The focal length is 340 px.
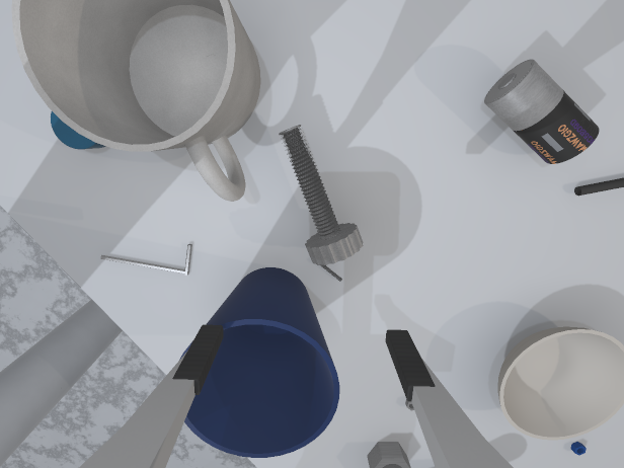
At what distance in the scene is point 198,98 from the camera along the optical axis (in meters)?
0.220

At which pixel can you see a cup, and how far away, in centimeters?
[266,371], 23.9 centimeters

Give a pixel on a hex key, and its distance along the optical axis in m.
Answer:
(155, 265), 0.253 m

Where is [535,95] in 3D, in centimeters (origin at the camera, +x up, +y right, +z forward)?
(8.1, 13.1, 20.0)

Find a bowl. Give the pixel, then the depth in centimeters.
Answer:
(564, 382), 29.5 centimeters

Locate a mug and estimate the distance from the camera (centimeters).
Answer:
(139,54), 21.1 centimeters

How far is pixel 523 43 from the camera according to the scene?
0.222 m

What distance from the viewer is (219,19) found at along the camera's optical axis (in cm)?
20.7

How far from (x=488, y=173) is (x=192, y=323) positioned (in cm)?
25.4

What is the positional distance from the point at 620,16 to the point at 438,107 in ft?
0.409

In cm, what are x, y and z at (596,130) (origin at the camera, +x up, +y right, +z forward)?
(6.4, 17.3, 21.0)

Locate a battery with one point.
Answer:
[541, 113]

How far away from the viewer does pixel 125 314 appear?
0.876 feet

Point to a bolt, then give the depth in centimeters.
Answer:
(331, 273), 25.9 centimeters

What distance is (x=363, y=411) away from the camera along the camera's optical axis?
11.91 inches

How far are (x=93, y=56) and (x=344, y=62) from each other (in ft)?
0.483

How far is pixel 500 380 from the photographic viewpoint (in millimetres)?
265

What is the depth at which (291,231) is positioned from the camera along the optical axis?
25.2 centimetres

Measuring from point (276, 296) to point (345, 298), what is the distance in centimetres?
8.8

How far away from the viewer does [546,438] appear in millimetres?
278
